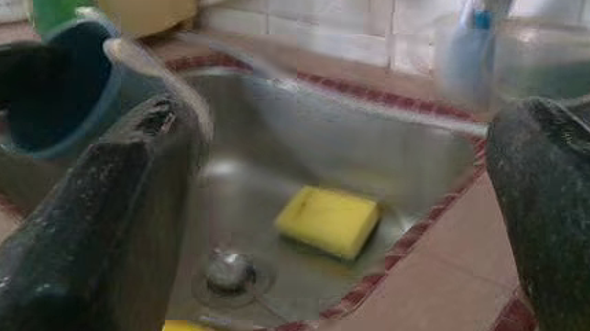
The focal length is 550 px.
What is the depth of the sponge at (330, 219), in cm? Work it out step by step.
Real size ~ 10.2 cm
Edge pixels: (287, 202), (371, 236)
Apparent size = sqrt((371 - 287)**2 + (236 - 202)**2) = 91 px
Depth = focal length * real size / apparent size = 550 * 10.2 / 91 = 61.6 cm
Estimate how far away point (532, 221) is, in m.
0.08
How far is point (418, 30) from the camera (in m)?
0.60
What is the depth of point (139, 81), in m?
0.28
